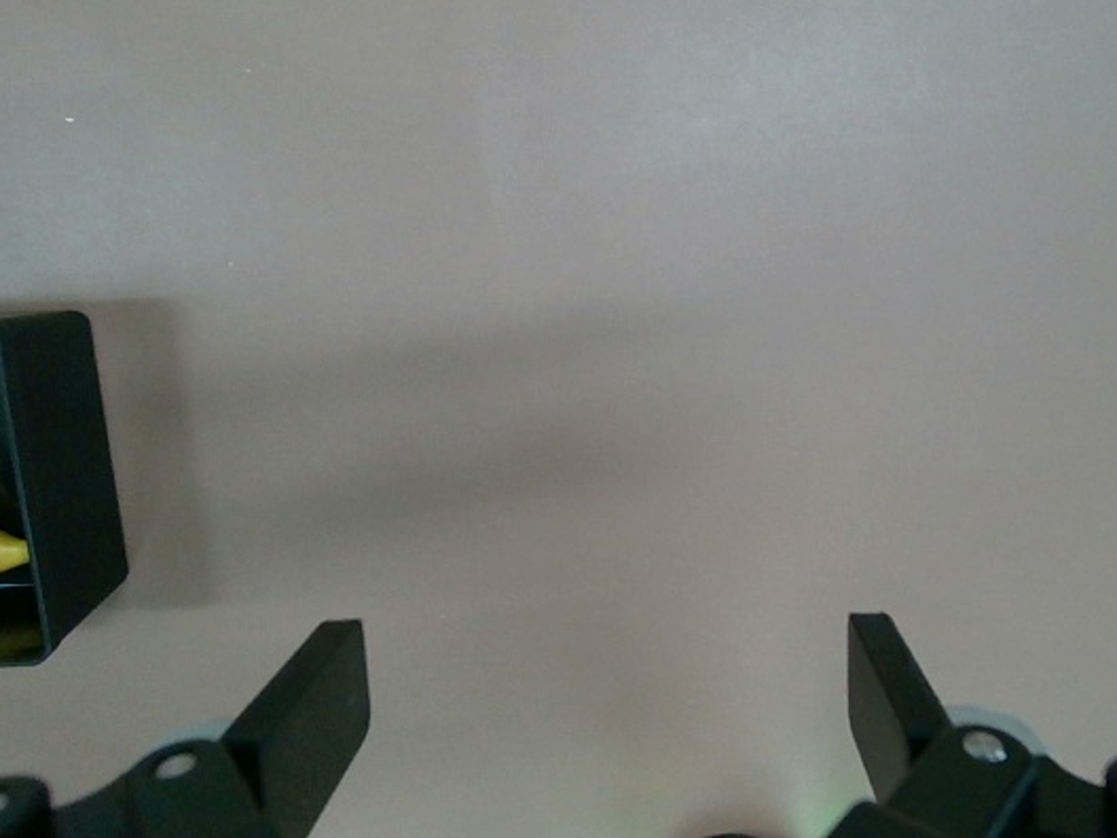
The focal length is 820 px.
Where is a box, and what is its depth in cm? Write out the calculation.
Location: (56, 458)
Edges: (55, 312), (55, 650)
Apparent size = 650 - 312 = 338 px
True size ≈ 23.7 cm
Distance from the camera = focal length · true size / apparent size = 820 · 23.7 / 338 = 57.5 cm
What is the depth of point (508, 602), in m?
0.663
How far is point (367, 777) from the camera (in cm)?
69.0
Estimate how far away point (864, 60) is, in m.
0.591
